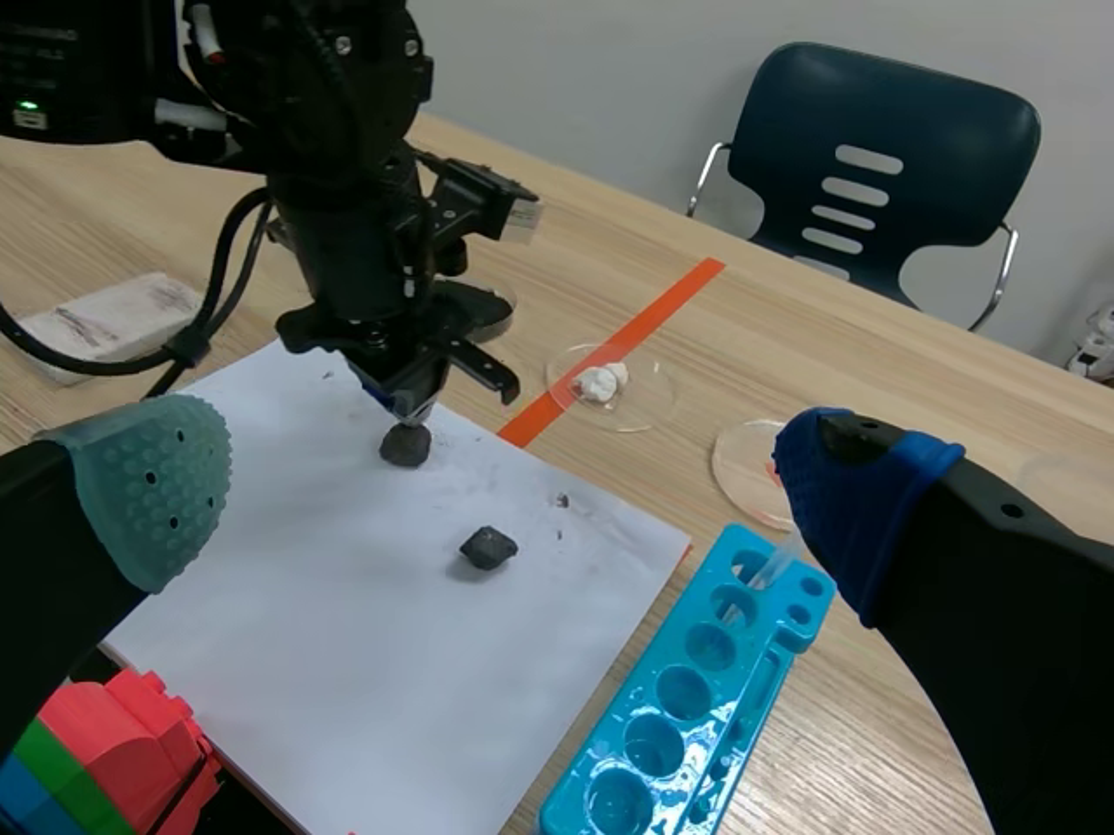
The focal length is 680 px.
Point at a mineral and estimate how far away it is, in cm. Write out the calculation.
Location: (406, 446)
Edges: (380, 446), (429, 446)
Size in pixels = 429 - 380 = 49 px
Actual size ~ 2.7 cm
Distance from the camera = focal length * actual size / size in pixels = 680 * 2.7 / 49 = 37.5 cm
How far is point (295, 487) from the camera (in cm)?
36.8
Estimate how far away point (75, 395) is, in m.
0.39
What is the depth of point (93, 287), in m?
0.47
